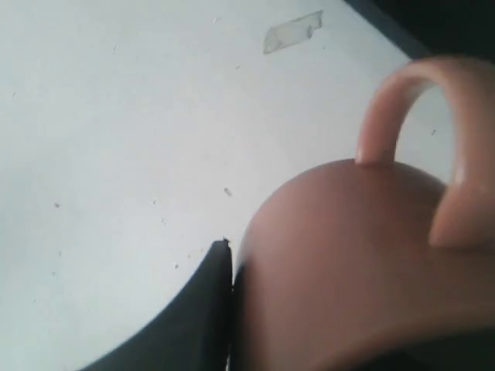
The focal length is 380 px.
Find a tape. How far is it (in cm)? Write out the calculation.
Pixel: (293, 32)
Edge pixels: (263, 42), (322, 22)
Apparent span = √((322 - 263)² + (42 - 22)²) = 62 px
Real span ≈ 4.8 cm
Distance = focal length · real span / apparent span = 380 · 4.8 / 62 = 29.4 cm
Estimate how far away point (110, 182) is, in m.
0.294
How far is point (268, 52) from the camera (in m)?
0.302
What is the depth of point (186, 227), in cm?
27.6
